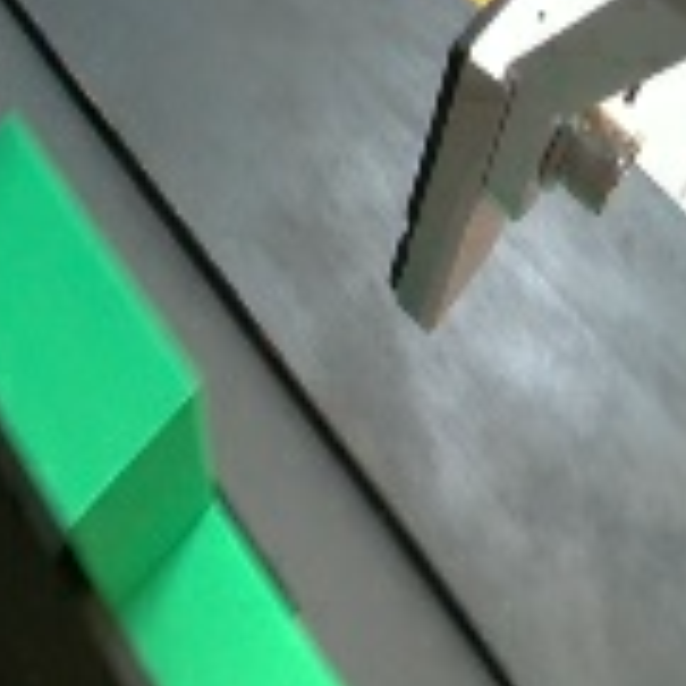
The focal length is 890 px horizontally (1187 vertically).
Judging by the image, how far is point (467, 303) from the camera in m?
0.441

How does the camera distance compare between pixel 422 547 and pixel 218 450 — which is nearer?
pixel 218 450

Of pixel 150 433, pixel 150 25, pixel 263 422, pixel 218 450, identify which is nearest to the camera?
pixel 150 433

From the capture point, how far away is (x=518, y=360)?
435 mm

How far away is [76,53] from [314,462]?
213mm

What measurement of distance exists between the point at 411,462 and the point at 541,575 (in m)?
0.063

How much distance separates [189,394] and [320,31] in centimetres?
35.3

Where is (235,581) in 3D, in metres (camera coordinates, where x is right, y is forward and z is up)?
(-0.025, 0.204, -0.040)

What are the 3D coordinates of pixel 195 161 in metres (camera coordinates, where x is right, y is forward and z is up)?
(-0.075, 0.447, 0.070)

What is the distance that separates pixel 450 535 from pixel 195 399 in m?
0.257

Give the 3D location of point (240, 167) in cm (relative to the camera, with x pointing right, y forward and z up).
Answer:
(-5.2, 44.9, 6.7)

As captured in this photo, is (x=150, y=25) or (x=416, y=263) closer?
(x=416, y=263)

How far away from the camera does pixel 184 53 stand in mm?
468

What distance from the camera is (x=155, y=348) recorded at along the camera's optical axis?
0.525ft

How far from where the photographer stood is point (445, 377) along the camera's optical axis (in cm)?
42.6

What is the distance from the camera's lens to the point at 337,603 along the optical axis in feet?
1.116

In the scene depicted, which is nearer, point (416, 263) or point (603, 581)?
point (416, 263)

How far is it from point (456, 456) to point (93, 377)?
27.5 cm

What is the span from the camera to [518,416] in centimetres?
42.5

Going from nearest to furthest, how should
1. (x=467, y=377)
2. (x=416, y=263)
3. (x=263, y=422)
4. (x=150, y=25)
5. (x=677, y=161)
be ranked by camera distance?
(x=416, y=263)
(x=263, y=422)
(x=467, y=377)
(x=150, y=25)
(x=677, y=161)

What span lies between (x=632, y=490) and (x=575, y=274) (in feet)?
0.267

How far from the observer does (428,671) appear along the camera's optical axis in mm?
357

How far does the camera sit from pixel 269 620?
202mm
